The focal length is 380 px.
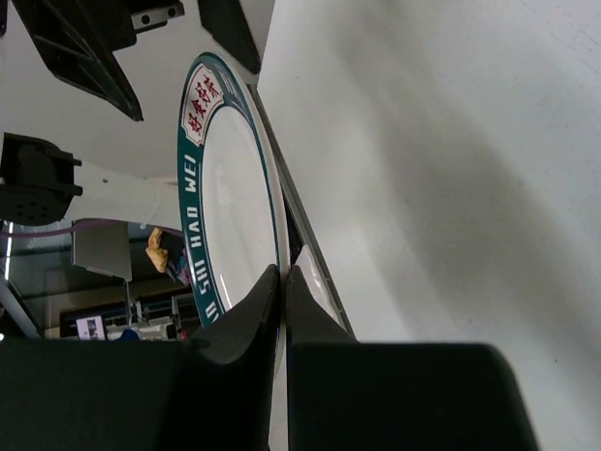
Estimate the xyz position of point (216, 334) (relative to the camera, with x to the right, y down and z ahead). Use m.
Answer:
(-0.018, 0.023, 0.080)

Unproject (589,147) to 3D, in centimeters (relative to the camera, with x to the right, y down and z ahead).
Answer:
(16.9, -4.5, 21.9)

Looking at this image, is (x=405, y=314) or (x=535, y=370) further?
(x=405, y=314)

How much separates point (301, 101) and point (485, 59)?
0.330 m

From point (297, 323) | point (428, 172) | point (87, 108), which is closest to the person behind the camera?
point (297, 323)

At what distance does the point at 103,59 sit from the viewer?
20.4 centimetres

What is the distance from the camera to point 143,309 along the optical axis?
3.676 meters

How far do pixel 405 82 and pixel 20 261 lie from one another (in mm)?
4181

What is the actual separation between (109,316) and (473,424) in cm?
430.9

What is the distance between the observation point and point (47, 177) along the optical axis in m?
0.442

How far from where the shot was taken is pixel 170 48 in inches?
28.33

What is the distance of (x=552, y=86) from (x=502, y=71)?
0.130ft

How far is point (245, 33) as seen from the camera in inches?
9.43

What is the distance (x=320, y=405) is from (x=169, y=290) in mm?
4105

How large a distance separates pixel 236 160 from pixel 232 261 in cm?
6.5

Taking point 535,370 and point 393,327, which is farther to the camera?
point 393,327

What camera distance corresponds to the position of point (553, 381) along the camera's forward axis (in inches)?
9.94

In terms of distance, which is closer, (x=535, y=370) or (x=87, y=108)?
(x=535, y=370)

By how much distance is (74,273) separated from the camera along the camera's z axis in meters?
3.813

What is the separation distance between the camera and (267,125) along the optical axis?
72.9 centimetres

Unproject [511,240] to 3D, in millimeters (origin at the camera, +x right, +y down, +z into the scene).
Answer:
(153, 11, 272)

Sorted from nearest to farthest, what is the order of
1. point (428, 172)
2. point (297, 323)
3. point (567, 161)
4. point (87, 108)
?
1. point (297, 323)
2. point (567, 161)
3. point (428, 172)
4. point (87, 108)

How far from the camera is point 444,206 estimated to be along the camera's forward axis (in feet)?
1.078
